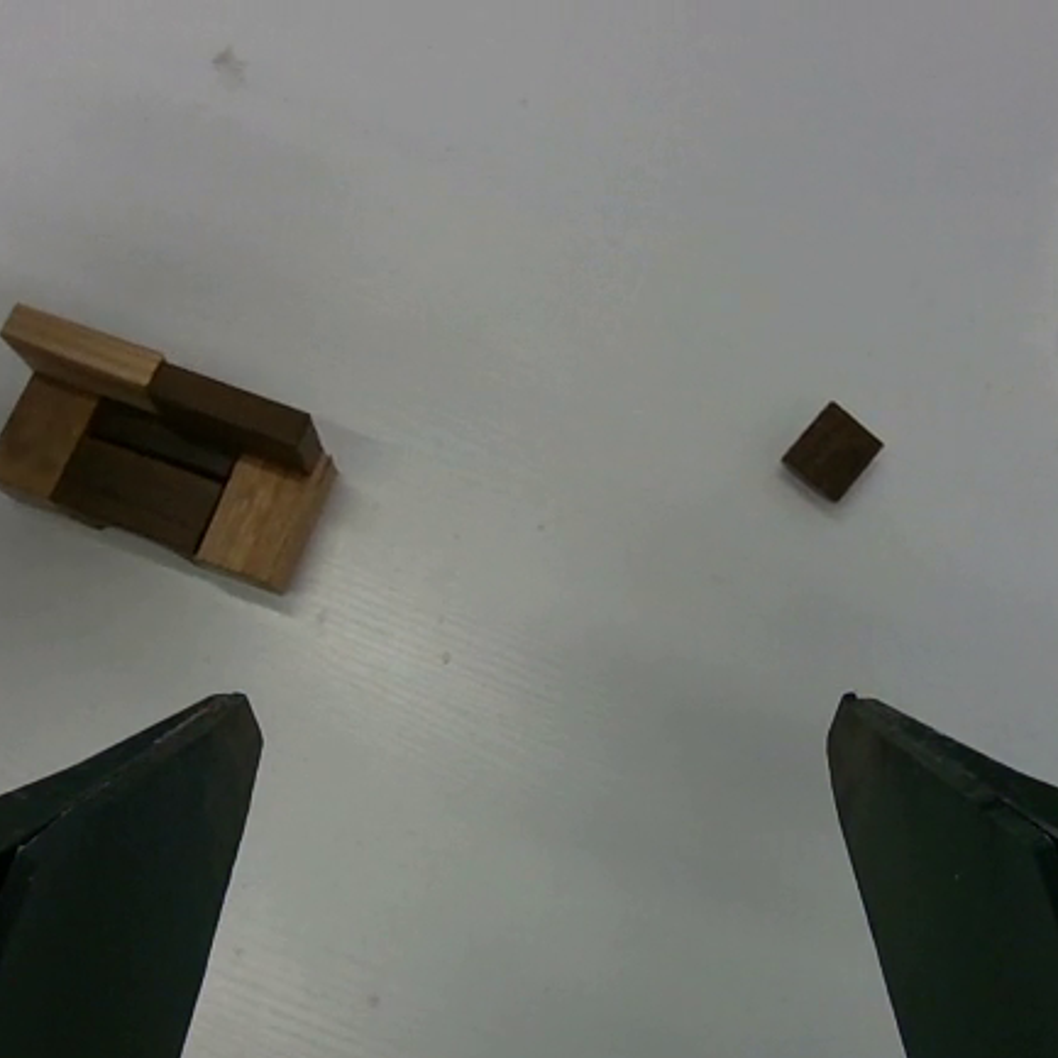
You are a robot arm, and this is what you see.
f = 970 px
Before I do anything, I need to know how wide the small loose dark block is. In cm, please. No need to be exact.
3
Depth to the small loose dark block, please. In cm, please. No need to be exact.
40
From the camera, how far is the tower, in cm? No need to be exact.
37
